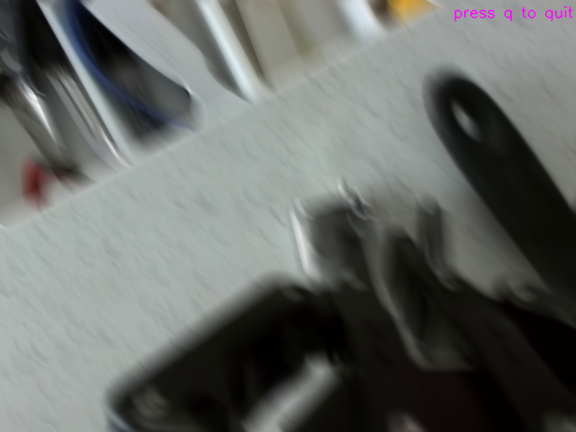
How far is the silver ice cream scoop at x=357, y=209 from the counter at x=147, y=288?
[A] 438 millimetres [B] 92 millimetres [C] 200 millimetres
B
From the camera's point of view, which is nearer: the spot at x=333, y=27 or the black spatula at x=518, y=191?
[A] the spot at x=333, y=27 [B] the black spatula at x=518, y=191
B
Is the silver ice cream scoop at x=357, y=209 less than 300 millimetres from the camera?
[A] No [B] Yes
B
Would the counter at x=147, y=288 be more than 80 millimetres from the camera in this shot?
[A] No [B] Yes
B
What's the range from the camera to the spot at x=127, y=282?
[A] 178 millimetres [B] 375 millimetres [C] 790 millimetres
A
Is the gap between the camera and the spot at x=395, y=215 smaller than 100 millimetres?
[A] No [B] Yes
A
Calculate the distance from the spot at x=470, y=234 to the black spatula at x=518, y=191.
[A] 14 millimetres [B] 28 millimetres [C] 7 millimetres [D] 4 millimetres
B
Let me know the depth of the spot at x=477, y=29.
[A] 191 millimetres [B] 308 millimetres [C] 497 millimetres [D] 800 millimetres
A
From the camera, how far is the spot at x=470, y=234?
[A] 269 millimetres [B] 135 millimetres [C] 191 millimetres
C
